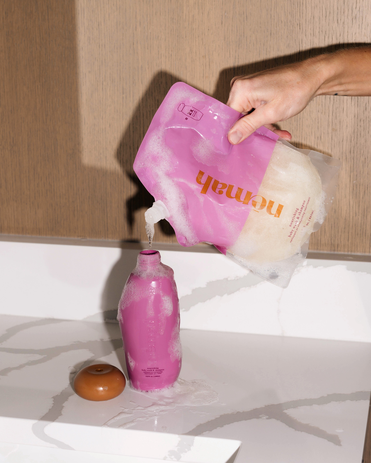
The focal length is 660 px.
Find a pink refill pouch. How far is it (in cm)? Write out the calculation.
Pixel: (233, 185)
Endpoints: (150, 125), (309, 236)
Size in the image = sqrt((309 - 150)^2 + (236 - 125)^2) = 194 px
Physical size ≈ 23.5 cm
Distance = focal length * physical size / size in the image = 660 * 23.5 / 194 = 79.9 cm
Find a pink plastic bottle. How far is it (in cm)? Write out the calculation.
Pixel: (150, 323)
Endpoints: (148, 251), (153, 389)
Size in the image = sqrt((153 - 148)^2 + (389 - 251)^2) = 138 px
Physical size ≈ 17.0 cm
Distance = focal length * physical size / size in the image = 660 * 17.0 / 138 = 81.3 cm
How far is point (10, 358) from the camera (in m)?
0.91
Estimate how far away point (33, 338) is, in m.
0.98
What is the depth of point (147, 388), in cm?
82.1
